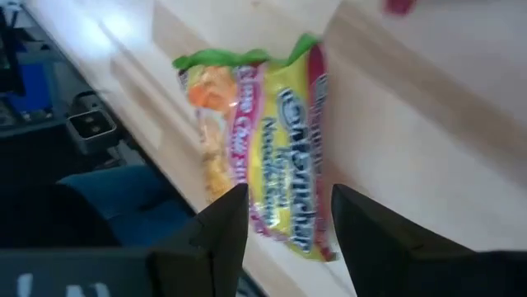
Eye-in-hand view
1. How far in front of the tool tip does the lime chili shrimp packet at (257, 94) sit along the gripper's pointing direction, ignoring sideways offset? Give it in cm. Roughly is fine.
Approximately 5 cm
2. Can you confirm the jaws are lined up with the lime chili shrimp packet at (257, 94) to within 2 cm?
No
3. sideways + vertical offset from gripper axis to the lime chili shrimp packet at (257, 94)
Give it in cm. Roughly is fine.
Left by 2 cm, then up by 3 cm
